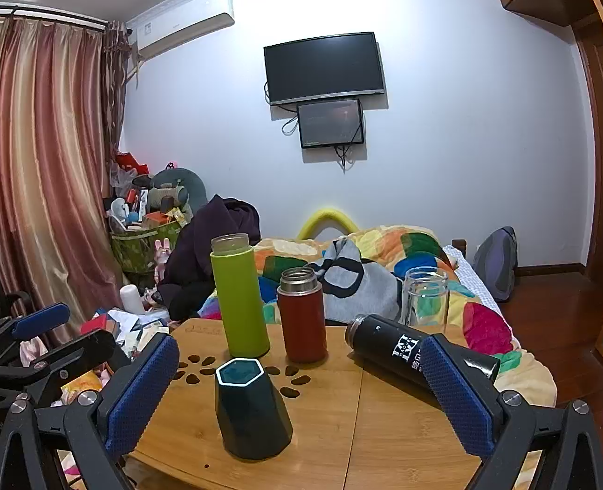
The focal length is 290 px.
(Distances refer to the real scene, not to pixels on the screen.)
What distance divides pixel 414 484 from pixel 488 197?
76.97 inches

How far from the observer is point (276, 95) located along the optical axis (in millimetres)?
1689

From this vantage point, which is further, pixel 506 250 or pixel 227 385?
pixel 506 250

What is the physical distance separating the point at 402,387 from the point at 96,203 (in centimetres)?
223.0

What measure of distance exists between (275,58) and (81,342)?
77.41 inches

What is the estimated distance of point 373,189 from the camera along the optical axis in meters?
1.819

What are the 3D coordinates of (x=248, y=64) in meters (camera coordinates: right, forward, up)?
(-0.367, 1.712, 1.275)

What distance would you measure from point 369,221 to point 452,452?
1.758 meters

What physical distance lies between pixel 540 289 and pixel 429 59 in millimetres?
1769

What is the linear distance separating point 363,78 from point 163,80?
1545 mm

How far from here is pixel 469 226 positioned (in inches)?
68.21

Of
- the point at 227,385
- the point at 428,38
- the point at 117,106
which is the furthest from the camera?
the point at 117,106

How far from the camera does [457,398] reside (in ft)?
0.245

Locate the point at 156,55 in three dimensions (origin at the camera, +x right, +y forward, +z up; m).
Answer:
(-1.200, 1.799, 1.608)

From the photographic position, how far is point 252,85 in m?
1.755

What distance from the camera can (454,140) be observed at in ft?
5.242

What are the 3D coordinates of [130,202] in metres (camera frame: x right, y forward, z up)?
(-1.299, 1.908, 0.334)

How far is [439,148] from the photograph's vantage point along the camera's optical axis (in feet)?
5.374

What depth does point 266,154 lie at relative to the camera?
74.60 inches

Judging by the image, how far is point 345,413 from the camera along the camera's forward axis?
10.99 inches

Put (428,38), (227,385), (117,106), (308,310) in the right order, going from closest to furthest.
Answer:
(227,385) → (308,310) → (428,38) → (117,106)

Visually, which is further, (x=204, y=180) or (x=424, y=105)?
(x=204, y=180)

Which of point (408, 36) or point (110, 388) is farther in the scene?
point (408, 36)
